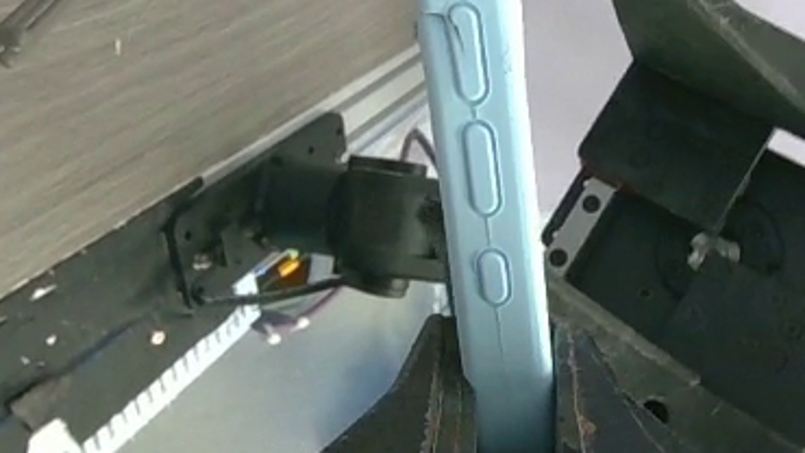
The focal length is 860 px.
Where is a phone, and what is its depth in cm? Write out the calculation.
Pixel: (464, 14)
Opposite edges: (427, 85), (524, 76)
Apparent size = sqrt((524 - 427)^2 + (85 - 76)^2) = 97 px
True size: about 1.2 cm
Distance from the camera = focal length * true size / apparent size = 860 * 1.2 / 97 = 10.6 cm
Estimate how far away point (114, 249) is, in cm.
48.2
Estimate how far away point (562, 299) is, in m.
0.211
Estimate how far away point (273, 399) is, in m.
0.659
